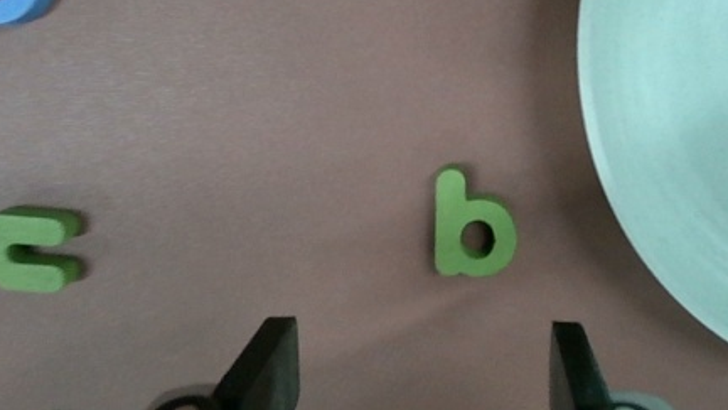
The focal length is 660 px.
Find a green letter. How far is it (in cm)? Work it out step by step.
Location: (14, 267)
Opposite edges: (32, 208), (32, 291)
Span in the image = 291 - 208 = 83 px
Real span ≈ 2.5 cm
Distance from the camera = focal length * real span / span in the image = 660 * 2.5 / 83 = 19.9 cm
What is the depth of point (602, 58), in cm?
17.5
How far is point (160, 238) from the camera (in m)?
0.20
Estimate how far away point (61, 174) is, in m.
0.20
